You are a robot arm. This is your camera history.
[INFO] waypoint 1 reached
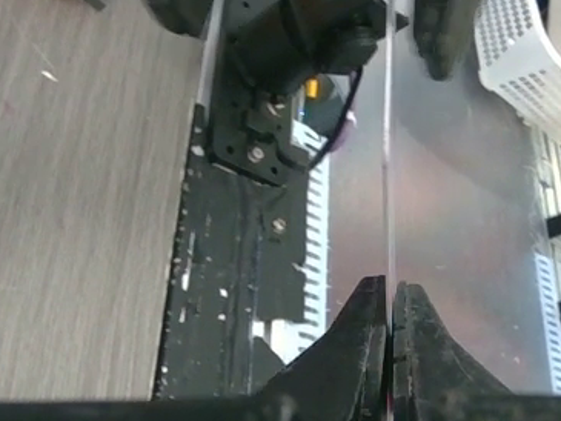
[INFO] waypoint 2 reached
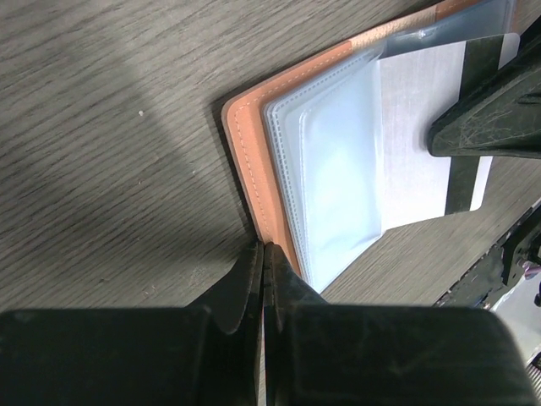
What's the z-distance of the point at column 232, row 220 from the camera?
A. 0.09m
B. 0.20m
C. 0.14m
C
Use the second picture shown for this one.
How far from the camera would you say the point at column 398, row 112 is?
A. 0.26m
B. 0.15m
B
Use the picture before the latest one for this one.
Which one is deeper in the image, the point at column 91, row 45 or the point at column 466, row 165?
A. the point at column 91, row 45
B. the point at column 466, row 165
B
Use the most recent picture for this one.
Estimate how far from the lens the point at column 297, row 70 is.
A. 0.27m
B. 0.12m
B
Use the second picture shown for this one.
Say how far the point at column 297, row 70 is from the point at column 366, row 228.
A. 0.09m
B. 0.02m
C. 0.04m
A
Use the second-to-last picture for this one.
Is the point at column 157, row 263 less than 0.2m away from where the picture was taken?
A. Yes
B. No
B
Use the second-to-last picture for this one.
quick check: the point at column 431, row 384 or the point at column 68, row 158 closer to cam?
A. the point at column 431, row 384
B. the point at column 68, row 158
A
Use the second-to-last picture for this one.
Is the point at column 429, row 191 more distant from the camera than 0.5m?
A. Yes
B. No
A
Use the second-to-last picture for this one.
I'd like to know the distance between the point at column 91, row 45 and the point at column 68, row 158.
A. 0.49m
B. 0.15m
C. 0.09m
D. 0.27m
C
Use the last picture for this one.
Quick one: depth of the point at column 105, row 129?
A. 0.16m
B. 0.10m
B
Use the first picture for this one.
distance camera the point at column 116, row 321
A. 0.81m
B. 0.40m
B
